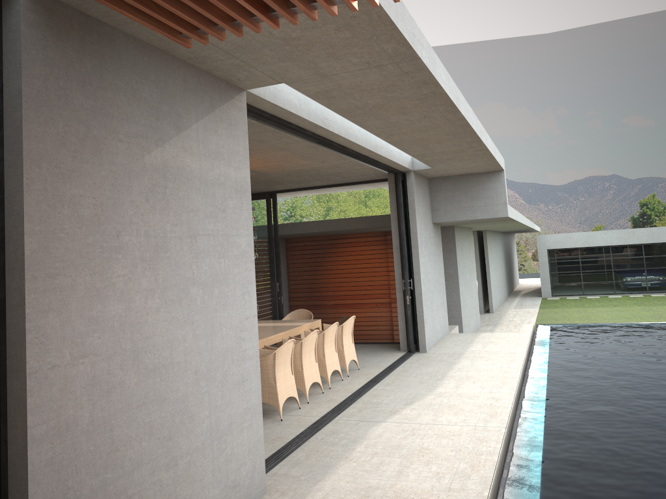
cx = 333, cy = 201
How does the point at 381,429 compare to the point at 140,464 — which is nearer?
the point at 140,464

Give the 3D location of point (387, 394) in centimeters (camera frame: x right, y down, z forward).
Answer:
(70, 249, 740)

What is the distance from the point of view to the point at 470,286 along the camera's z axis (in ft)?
52.1

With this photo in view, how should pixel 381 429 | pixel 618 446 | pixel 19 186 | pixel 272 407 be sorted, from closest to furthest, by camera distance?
pixel 19 186 < pixel 618 446 < pixel 381 429 < pixel 272 407

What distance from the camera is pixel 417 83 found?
4976mm

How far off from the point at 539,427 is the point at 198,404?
3621 millimetres

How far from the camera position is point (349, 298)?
610 inches

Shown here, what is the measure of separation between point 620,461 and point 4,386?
15.1 ft

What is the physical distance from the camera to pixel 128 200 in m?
3.38

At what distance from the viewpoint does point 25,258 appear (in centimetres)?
269

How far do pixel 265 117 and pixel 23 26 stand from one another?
3.01 m

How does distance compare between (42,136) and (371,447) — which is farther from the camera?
(371,447)

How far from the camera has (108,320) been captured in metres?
3.14

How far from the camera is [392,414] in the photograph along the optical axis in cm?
649

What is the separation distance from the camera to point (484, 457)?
16.4 feet

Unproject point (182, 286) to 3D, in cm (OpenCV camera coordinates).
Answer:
(-99, 56, 378)

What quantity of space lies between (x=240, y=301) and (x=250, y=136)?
2734mm

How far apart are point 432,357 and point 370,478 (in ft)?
17.0

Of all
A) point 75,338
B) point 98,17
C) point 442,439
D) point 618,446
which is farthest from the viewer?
point 442,439

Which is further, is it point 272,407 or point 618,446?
point 272,407

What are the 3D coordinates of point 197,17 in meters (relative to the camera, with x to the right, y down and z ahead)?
(-0.70, -0.95, 2.96)

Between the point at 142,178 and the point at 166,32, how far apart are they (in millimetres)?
923

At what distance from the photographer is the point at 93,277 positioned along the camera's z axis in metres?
3.07
